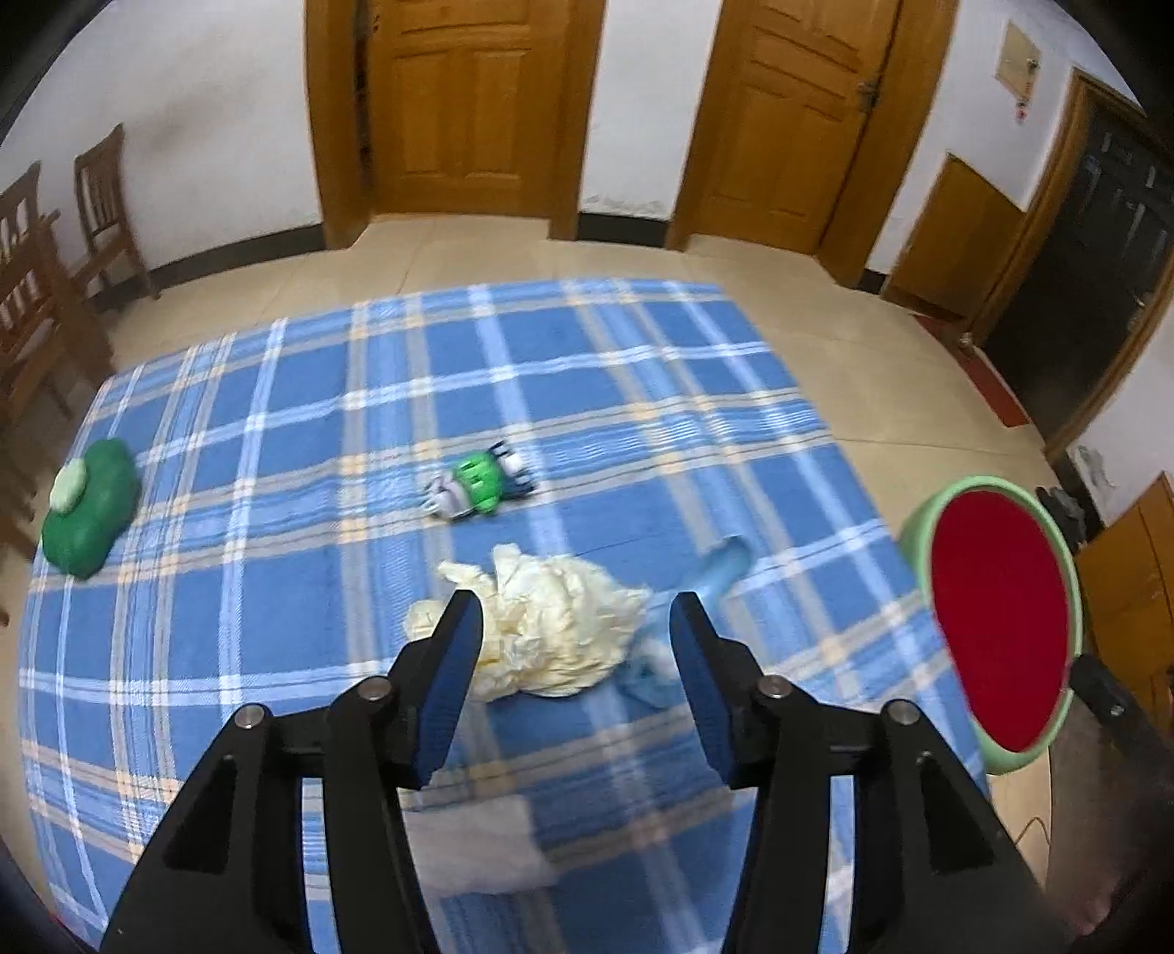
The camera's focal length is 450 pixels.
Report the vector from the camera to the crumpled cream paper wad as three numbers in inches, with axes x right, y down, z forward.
(-0.4, 1.9, 5.5)
